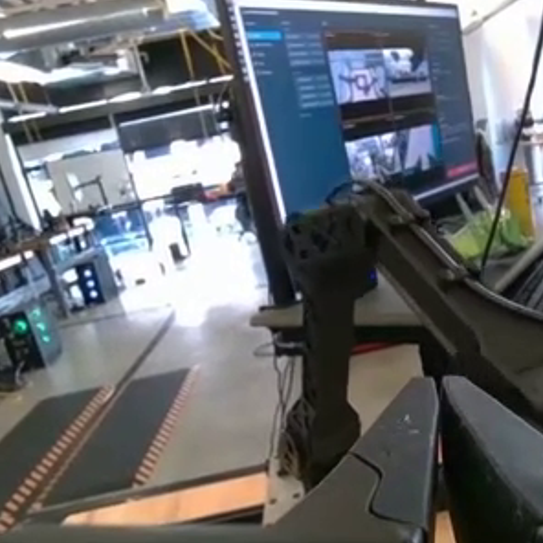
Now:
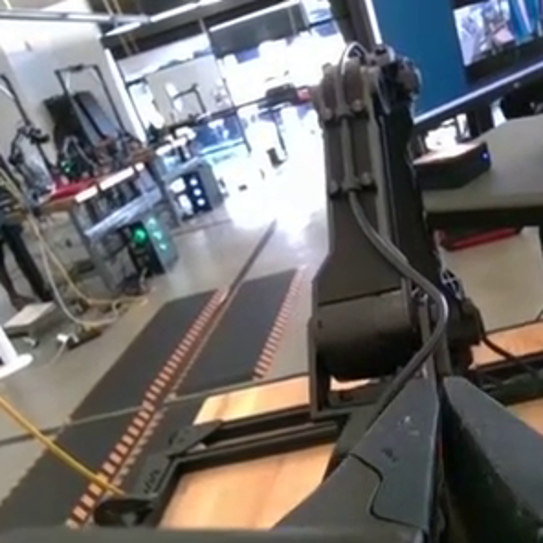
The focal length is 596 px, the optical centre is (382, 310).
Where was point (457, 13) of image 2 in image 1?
[349, 146]
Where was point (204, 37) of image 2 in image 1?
[113, 132]
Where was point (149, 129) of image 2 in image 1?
[44, 216]
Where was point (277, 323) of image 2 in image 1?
[165, 426]
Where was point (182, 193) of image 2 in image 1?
[74, 284]
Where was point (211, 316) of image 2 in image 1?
[93, 416]
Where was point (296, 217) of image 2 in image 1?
[194, 314]
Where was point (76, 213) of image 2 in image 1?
out of view
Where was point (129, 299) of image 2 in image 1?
[0, 395]
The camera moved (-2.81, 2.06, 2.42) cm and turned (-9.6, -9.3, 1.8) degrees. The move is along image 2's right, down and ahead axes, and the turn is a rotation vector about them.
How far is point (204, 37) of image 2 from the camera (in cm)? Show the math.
Same point in image 1: (113, 132)
Lens distortion: small
With the camera's turn undone = (113, 132) rotated by (9.6, 9.3, -1.8) degrees = (203, 38)
Shift in x = 203 - 204 = -1 px, too small to triangulate
Estimated depth ≈ 534.6 cm
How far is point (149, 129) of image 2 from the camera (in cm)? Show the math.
Same point in image 1: (44, 216)
Lens distortion: small
With the camera's turn undone = (44, 216) rotated by (9.6, 9.3, -1.8) degrees = (148, 130)
Shift in x = 148 - 149 = -1 px, too small to triangulate
Estimated depth ≈ 524.4 cm
